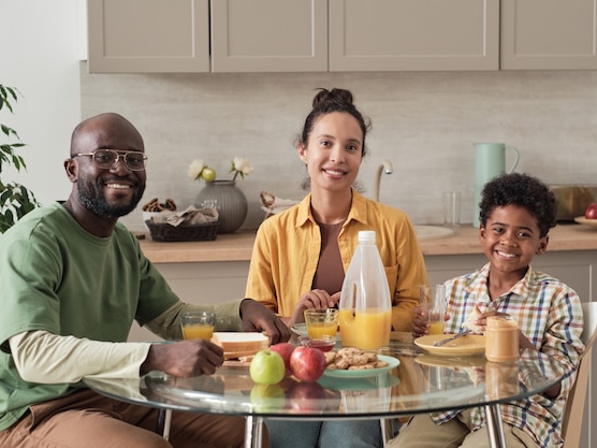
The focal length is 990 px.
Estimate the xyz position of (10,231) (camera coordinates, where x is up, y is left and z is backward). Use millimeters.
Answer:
(-17, 655, -2247)

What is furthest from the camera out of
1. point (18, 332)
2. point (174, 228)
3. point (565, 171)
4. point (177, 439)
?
point (565, 171)

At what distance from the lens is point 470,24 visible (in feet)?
12.6

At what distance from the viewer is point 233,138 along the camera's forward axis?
4182 mm

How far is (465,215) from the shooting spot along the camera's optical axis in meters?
4.31

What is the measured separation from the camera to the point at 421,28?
3833 millimetres

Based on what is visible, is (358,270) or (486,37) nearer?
(358,270)

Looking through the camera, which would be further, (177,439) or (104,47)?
(104,47)

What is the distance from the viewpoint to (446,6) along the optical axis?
151 inches

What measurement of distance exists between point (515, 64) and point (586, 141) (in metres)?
0.67

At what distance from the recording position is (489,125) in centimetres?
430

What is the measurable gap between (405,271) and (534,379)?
0.83 m

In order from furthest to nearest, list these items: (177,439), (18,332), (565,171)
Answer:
1. (565,171)
2. (177,439)
3. (18,332)

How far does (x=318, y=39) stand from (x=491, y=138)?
38.9 inches

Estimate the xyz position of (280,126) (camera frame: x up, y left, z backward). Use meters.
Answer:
(0.42, 0.08, -4.20)

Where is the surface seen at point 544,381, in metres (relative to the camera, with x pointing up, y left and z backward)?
(-0.32, -0.50, -1.99)

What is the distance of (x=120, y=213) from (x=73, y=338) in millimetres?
419

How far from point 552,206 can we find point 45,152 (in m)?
2.24

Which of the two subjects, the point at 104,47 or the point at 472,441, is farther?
the point at 104,47

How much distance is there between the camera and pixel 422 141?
4.27 m

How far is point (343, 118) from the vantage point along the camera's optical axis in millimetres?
2759

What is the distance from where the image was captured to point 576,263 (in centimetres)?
369

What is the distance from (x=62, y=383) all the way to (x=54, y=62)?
7.39ft
